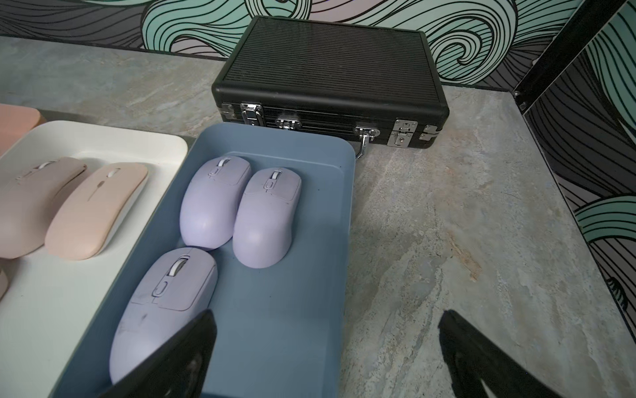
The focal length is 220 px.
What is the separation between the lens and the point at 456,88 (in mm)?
414

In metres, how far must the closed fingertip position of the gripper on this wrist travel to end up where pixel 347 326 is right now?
0.130

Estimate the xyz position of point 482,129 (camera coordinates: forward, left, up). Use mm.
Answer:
(366, -263, 104)

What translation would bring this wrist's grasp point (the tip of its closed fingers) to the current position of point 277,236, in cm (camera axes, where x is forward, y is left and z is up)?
(12.4, 4.4, 1.4)

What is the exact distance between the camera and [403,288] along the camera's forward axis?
23.0 centimetres

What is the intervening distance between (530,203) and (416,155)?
0.517ft

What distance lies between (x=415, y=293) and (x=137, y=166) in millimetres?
337

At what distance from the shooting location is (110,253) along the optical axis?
0.228 metres

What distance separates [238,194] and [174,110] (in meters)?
0.212

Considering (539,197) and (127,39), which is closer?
(539,197)

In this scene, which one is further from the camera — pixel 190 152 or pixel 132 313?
pixel 190 152

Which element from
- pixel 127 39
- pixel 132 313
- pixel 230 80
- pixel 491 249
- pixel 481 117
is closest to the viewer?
pixel 132 313

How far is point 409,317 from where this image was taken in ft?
0.709

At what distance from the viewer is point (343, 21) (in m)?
0.389

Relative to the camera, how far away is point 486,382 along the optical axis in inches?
2.73

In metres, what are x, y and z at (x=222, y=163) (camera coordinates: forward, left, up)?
(0.257, 0.115, 0.036)

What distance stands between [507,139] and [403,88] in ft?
0.674

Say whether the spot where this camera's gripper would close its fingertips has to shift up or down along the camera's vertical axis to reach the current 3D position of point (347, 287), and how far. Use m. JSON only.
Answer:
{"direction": "down", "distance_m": 0.034}

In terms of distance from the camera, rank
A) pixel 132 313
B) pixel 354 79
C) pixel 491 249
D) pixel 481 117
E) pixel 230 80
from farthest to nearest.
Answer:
pixel 481 117, pixel 354 79, pixel 230 80, pixel 491 249, pixel 132 313

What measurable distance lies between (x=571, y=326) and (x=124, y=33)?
79.3cm

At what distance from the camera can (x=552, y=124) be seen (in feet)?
1.180

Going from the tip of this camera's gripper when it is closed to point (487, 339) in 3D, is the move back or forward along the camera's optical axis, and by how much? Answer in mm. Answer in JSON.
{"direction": "back", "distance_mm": 18}

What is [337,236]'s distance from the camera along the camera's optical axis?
9.86 inches

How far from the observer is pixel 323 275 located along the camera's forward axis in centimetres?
22.8

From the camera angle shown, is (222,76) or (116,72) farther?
(116,72)

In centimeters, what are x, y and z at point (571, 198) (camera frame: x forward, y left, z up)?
(32.0, -35.8, -0.2)

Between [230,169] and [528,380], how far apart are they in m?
0.263
